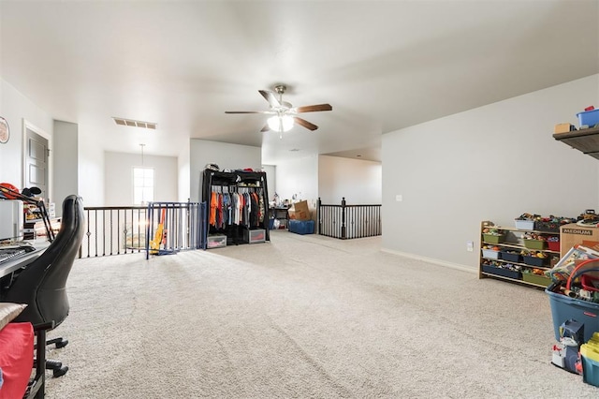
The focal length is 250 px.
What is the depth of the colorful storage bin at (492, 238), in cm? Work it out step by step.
Edges: (482, 238), (505, 238)
Physical size ≈ 33.0 cm
Size in the image = 505 − 482 = 23 px
Distance = focal length × physical size / size in the image = 250 × 33.0 / 23 = 358.7 cm
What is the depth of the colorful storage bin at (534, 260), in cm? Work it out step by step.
Edges: (523, 259), (546, 263)
Physical size ≈ 29.7 cm
Size in the image = √((546 − 523)² + (263 − 259)²) = 23 px
Distance = focal length × physical size / size in the image = 250 × 29.7 / 23 = 322.8 cm
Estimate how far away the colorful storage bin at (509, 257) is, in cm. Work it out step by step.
Edges: (499, 254), (521, 257)
Physical size ≈ 30.1 cm
Size in the image = √((521 − 499)² + (257 − 254)²) = 22 px
Distance = focal length × physical size / size in the image = 250 × 30.1 / 22 = 342.0 cm
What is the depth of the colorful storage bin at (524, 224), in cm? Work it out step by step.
Edges: (514, 224), (534, 225)
Physical size ≈ 24.8 cm
Size in the image = √((534 − 514)² + (225 − 224)²) = 20 px
Distance = focal length × physical size / size in the image = 250 × 24.8 / 20 = 310.0 cm
